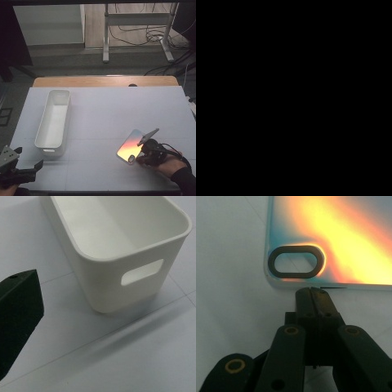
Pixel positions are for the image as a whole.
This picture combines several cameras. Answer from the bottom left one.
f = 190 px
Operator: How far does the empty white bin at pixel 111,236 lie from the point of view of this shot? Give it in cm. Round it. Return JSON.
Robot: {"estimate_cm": 28}
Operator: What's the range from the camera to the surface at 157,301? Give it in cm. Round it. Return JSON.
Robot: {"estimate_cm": 22}
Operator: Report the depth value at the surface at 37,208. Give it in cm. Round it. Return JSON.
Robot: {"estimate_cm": 33}
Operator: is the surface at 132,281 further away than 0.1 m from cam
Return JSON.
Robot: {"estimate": true}
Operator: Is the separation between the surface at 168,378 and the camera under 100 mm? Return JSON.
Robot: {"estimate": false}
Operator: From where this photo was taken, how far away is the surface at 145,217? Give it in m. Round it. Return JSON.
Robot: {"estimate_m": 0.21}
